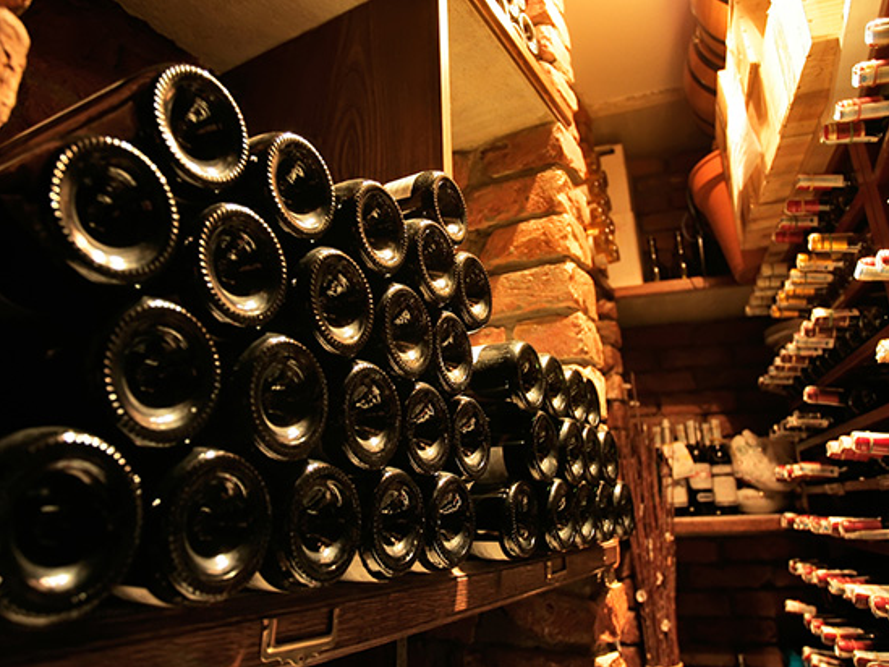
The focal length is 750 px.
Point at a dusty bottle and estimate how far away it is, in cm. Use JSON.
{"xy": [201, 531], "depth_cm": 37.8}
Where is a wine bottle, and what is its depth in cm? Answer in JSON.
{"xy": [23, 530], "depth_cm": 31.7}
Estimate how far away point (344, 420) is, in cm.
47.0
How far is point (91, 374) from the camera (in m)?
0.339
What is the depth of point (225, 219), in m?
0.410
